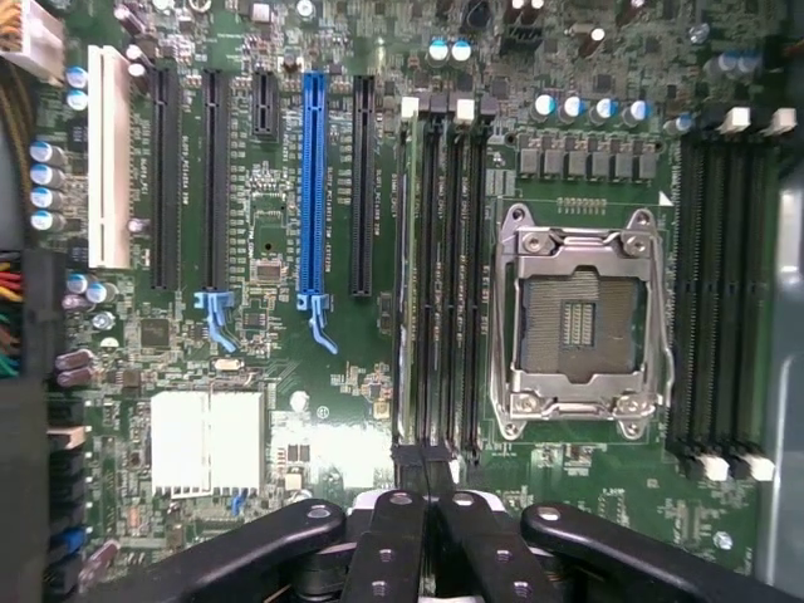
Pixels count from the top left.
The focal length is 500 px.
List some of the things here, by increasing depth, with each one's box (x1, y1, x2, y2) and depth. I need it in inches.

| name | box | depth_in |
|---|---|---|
| white heat sink | [151, 392, 265, 497] | 8.0 |
| green motherboard | [38, 0, 781, 579] | 8.2 |
| silver CPU socket | [490, 204, 673, 440] | 8.5 |

